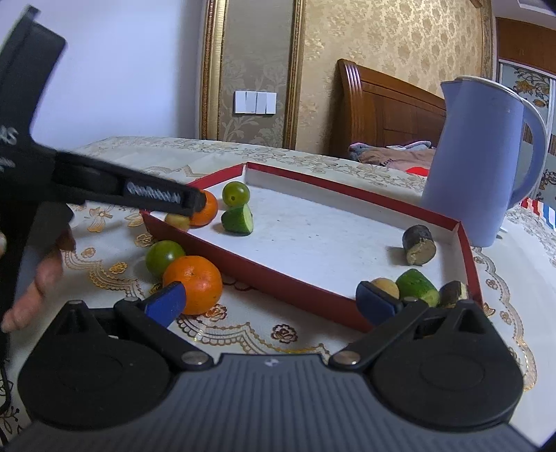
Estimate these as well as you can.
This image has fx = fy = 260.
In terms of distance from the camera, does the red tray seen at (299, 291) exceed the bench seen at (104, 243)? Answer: No.
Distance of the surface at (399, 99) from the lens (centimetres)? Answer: 120.5 centimetres.
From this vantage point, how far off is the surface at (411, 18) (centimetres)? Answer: 107.3 centimetres.
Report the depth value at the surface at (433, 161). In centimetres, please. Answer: 34.5 centimetres.
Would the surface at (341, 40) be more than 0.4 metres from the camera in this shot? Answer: Yes.
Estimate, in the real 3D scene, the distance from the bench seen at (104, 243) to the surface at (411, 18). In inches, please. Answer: 74.0 inches.
